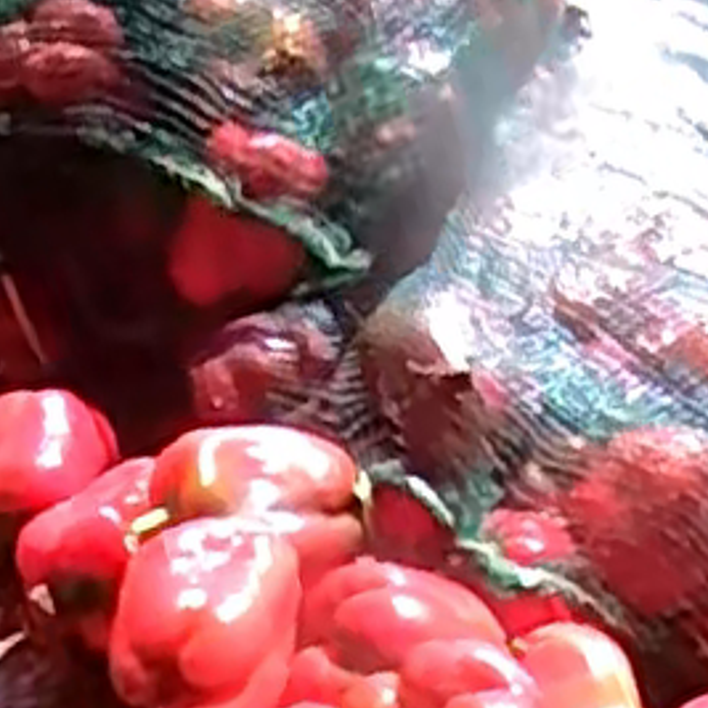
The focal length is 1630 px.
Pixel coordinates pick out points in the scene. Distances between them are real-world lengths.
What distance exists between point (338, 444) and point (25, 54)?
1.055 ft

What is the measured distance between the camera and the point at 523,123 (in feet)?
3.606

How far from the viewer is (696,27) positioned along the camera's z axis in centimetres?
121.1

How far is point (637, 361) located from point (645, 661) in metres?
0.180

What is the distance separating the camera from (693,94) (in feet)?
3.797

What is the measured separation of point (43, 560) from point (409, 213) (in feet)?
1.024

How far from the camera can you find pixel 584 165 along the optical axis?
109.4cm

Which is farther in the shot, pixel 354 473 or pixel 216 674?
pixel 354 473

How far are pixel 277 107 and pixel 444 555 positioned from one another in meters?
0.290

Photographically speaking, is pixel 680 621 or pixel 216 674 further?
pixel 680 621

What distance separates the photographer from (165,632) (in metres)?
0.831

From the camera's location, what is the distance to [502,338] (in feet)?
3.240

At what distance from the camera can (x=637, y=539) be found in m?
0.932

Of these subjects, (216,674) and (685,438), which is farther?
(685,438)

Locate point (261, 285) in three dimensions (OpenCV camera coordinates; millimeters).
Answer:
(-58, -43, 1019)

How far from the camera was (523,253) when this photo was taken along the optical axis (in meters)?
1.037

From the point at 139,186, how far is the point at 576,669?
0.396 m

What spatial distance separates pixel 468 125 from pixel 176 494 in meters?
0.320

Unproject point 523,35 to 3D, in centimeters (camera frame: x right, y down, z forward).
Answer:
(12.1, -22.8, 117.5)

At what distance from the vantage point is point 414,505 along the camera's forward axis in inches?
38.60

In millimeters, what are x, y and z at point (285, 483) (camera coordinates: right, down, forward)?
(-39, 73, 929)
